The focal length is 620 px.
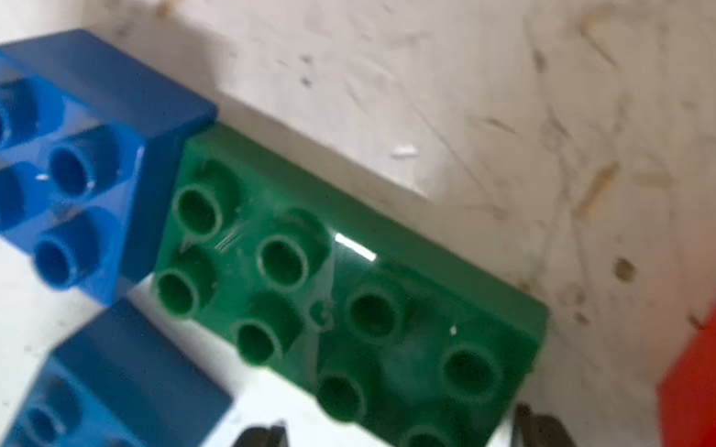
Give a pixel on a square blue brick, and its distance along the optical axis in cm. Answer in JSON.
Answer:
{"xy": [76, 166], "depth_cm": 9.9}

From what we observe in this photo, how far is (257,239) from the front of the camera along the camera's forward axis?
102mm

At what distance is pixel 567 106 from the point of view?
0.09m

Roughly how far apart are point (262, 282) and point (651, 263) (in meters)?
0.06

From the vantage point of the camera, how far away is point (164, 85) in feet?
0.35

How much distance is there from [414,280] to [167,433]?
57 millimetres

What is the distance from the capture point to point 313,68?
10.1 centimetres

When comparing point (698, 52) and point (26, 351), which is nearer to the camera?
point (698, 52)

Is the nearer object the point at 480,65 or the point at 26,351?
the point at 480,65

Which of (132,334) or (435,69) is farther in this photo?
(132,334)

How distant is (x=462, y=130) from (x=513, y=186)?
0.038ft

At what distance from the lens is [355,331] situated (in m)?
0.10

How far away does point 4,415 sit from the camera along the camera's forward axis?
160 mm

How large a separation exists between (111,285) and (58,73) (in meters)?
0.03

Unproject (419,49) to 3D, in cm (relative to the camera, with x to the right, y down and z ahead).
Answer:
(1.0, -2.6, 9.4)

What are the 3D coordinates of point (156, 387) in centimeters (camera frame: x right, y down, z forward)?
(-3.7, 2.8, 12.5)

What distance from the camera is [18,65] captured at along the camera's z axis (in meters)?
0.10

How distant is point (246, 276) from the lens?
0.344 feet

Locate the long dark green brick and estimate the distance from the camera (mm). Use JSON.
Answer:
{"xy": [344, 309], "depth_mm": 99}
